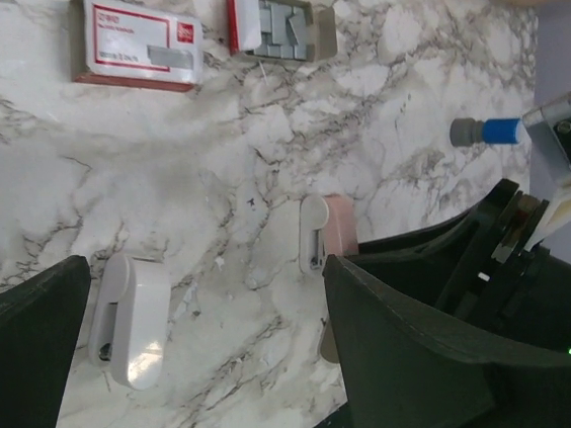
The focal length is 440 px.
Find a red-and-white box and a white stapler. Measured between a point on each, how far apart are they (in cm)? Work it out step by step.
Red-and-white box: at (138, 43), depth ≈ 22.0 cm
White stapler: at (133, 318), depth ≈ 21.2 cm
Gap in the image plane ≈ 13.7 cm
Depth gap = 22.0 − 21.2 = 0.8 cm
Distance = √(gap in the image plane² + depth gap²) = √(13.7² + 0.8²) = 13.7 cm
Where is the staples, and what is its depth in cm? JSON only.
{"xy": [282, 25], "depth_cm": 28.7}
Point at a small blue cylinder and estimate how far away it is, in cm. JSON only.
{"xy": [492, 131], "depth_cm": 45.6}
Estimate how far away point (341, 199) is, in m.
0.323
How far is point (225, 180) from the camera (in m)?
0.286
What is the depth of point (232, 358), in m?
0.308
